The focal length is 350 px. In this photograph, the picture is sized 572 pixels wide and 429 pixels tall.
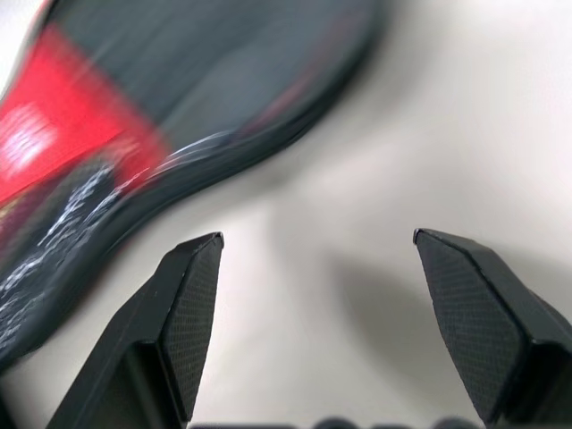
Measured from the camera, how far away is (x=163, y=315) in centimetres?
6.4

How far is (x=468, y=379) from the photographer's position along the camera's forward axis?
0.075 m

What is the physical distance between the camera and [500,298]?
66 millimetres

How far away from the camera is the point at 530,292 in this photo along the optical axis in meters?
0.068

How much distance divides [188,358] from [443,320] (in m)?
0.061

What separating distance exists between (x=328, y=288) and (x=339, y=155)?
0.149 ft

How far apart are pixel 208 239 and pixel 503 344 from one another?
6.8 centimetres

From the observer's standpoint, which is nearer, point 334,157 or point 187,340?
point 187,340

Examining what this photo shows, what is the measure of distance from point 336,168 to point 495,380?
0.253ft

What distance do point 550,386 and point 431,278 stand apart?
0.038 m

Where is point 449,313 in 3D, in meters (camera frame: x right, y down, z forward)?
(0.040, 0.024, 0.084)

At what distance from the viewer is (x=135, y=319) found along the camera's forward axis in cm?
6.3

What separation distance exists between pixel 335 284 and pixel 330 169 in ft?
0.130

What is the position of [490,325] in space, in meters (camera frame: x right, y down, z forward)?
(0.040, 0.021, 0.067)

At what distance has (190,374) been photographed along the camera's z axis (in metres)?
0.072

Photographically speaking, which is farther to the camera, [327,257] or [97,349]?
[327,257]

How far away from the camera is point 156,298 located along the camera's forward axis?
68 millimetres

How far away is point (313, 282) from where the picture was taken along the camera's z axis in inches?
4.55

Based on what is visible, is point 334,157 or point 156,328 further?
point 334,157

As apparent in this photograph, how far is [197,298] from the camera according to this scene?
0.257 ft

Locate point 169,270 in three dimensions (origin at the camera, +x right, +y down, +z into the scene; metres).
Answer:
(-0.024, 0.012, 0.075)
